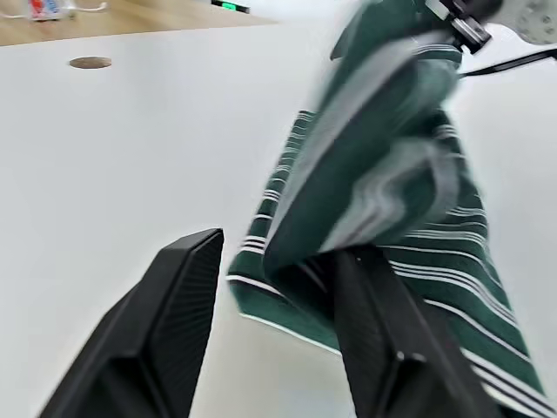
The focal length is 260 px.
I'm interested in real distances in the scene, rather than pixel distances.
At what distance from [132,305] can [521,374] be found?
15.0cm

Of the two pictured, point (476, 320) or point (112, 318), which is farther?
point (476, 320)

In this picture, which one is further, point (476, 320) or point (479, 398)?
point (476, 320)

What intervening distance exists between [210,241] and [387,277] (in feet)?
0.171

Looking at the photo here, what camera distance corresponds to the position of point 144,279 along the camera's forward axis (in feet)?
0.210

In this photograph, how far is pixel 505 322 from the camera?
0.131 m

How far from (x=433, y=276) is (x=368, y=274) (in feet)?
0.307

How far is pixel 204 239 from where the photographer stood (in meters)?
0.081

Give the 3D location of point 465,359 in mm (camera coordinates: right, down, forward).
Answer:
(35, 26, 50)

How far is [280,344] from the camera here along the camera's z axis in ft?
0.351

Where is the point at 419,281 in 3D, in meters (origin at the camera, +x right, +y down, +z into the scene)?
(0.069, 0.029, 0.132)

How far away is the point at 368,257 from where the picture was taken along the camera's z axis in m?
0.072

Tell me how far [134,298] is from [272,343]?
0.211 feet

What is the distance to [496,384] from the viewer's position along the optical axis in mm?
100

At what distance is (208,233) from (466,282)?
5.25 inches

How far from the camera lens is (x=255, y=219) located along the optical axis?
162 mm

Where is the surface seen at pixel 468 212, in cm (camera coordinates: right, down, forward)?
(13.7, -0.8, 19.2)

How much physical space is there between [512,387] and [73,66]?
44.6 cm

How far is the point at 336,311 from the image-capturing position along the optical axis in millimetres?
79

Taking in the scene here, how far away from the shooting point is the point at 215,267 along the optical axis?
87 millimetres
